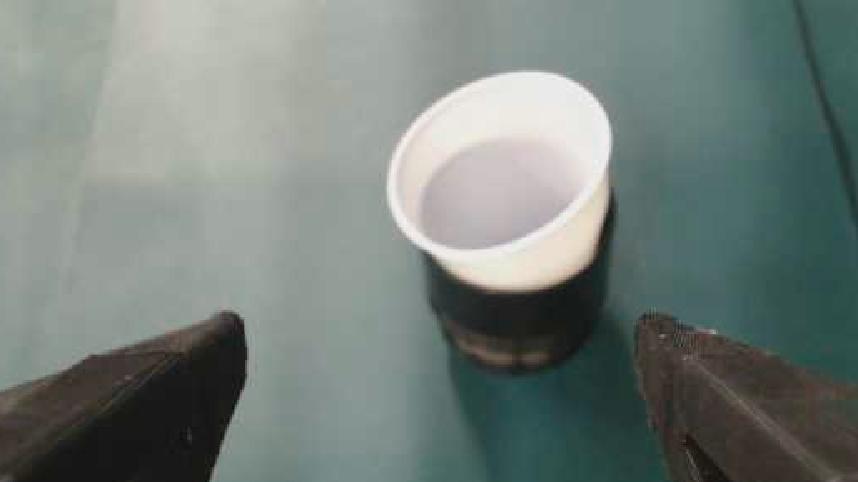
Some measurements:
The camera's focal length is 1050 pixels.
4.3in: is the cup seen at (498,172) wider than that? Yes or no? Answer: No
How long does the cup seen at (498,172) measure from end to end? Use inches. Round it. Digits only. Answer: 4
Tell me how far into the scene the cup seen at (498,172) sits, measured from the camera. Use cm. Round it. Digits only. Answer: 40
